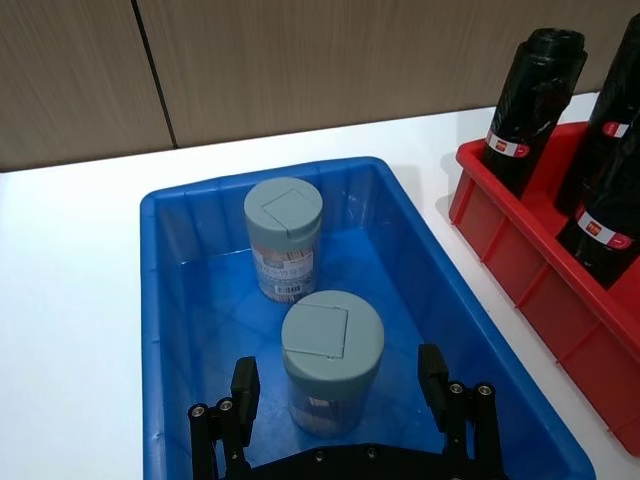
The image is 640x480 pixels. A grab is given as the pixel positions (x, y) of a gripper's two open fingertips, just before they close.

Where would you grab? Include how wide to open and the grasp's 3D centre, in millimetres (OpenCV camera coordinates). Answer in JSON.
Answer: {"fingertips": [[261, 348], [395, 375]], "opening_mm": 70, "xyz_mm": [3, 65, 201]}

